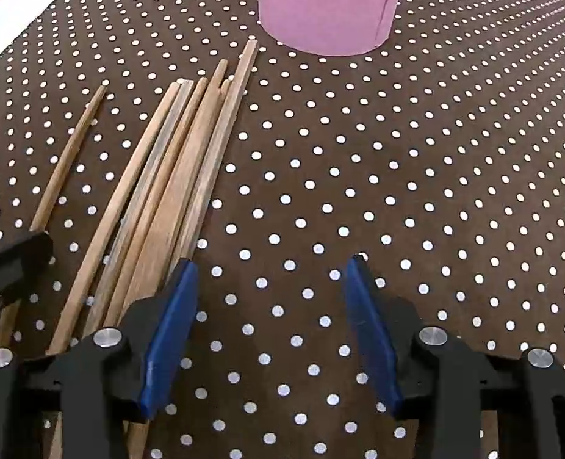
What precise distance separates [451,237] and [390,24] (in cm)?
13.2

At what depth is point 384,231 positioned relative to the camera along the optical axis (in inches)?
5.80

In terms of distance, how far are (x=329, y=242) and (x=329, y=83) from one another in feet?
0.286

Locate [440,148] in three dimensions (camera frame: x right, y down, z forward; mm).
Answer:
(77, -37, 168)

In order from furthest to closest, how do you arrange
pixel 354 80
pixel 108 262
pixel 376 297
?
pixel 354 80, pixel 108 262, pixel 376 297

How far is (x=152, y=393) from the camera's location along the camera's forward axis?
7.0 cm

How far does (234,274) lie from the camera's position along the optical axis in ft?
0.450

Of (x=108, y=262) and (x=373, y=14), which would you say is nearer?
(x=108, y=262)

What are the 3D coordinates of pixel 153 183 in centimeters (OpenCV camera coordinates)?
(-5.3, -1.8, 14.8)

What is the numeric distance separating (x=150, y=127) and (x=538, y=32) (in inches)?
12.04

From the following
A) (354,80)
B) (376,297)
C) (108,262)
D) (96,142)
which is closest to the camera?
(376,297)

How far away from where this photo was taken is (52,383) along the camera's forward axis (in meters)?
0.066

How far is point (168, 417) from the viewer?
0.370ft

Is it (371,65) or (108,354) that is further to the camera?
(371,65)

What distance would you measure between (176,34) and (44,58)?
8.8 cm

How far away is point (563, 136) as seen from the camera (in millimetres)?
178

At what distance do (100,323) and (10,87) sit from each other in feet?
0.529

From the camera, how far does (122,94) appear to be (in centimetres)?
17.2

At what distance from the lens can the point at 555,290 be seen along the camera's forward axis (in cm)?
13.6

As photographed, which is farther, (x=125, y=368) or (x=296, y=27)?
(x=296, y=27)

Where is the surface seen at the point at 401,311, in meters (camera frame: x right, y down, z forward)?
(0.030, 0.022, 0.092)

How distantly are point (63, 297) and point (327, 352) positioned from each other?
100mm

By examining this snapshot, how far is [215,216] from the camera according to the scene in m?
0.147
